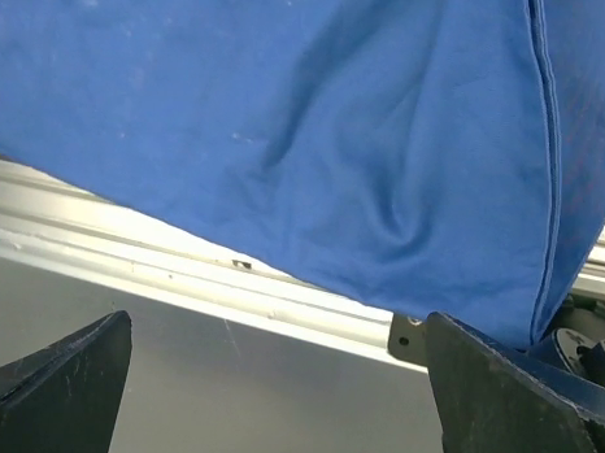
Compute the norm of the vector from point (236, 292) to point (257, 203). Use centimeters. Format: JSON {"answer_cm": 7.1}
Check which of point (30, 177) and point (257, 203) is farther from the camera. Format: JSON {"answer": "point (30, 177)"}
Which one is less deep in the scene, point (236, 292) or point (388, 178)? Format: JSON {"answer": "point (388, 178)"}
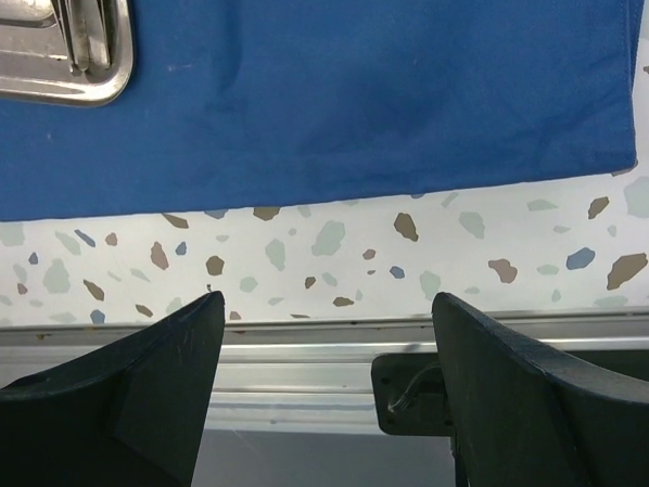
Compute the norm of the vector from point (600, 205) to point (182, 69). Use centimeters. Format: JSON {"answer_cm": 22.7}
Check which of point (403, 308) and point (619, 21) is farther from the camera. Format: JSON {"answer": "point (403, 308)"}
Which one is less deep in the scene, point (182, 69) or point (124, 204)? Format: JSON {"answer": "point (182, 69)"}
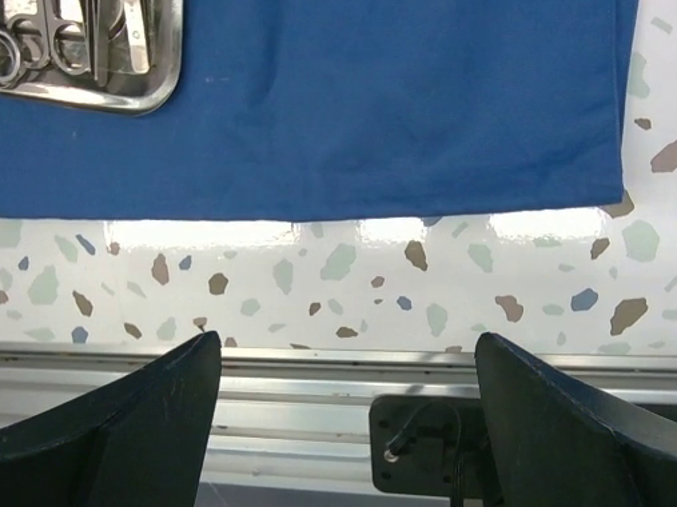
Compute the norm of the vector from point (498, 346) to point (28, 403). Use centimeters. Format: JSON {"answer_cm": 39.3}
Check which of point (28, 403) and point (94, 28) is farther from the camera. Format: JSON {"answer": "point (28, 403)"}
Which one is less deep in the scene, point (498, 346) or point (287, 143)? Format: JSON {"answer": "point (498, 346)"}
